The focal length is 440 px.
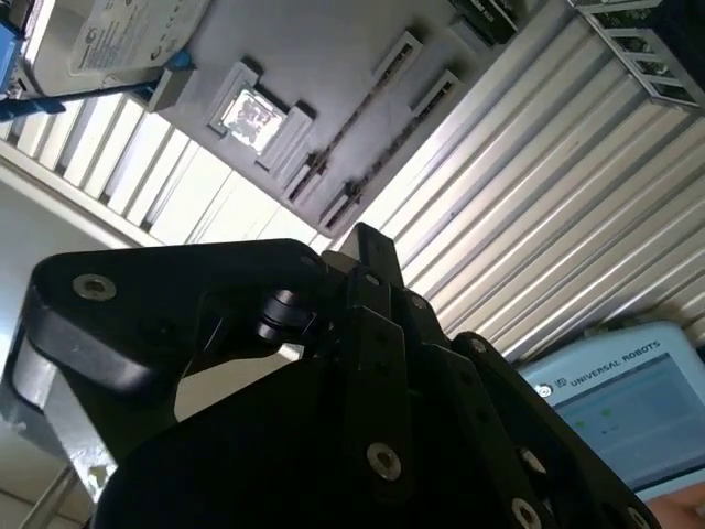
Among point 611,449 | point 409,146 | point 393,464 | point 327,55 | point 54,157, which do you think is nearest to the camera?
point 393,464

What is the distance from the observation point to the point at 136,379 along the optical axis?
6.6 cm

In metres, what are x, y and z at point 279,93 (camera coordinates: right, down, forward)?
(-0.052, -0.123, 0.313)

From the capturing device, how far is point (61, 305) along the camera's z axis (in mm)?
66

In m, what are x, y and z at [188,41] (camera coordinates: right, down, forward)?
(-0.113, -0.155, 0.300)

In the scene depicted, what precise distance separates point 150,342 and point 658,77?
323mm

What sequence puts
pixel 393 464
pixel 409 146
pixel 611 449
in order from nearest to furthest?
pixel 393 464
pixel 409 146
pixel 611 449

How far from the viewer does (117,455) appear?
0.197ft

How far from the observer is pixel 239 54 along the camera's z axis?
0.991 ft

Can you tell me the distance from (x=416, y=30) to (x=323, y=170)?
0.116 metres

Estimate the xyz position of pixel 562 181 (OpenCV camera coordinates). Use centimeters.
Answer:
(16.4, -6.4, 33.8)

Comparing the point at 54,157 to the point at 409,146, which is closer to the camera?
the point at 409,146

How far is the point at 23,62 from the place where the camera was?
0.581 feet

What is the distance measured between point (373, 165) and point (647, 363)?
0.959ft

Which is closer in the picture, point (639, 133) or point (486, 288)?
point (639, 133)

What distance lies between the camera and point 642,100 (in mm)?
306

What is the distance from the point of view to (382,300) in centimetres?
11.5

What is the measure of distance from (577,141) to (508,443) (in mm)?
309

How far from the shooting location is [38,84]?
7.47 inches

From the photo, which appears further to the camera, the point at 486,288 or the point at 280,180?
the point at 486,288

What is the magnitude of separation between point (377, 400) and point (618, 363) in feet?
1.265

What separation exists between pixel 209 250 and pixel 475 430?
6.6 centimetres

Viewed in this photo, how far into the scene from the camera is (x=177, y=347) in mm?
71
